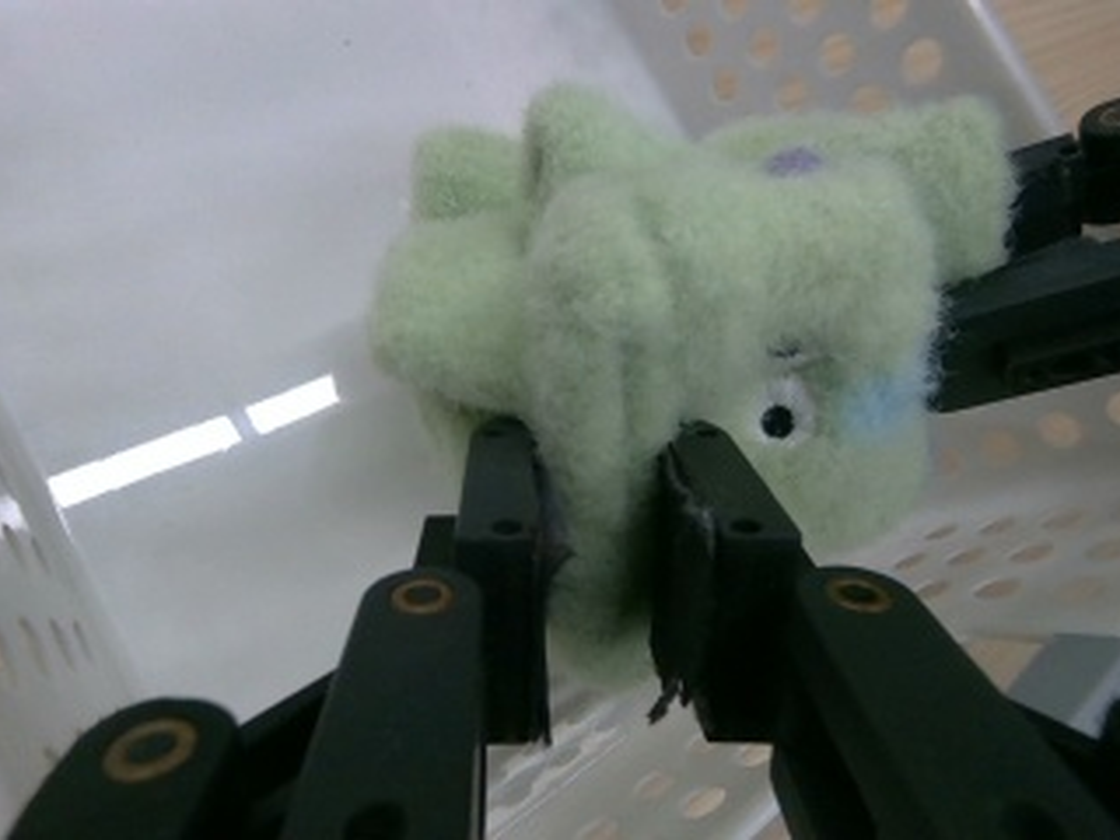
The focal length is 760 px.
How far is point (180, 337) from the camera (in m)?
0.159
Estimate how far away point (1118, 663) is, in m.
0.112
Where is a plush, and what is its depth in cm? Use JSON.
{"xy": [617, 334], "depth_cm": 8.6}
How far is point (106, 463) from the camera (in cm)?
14.7
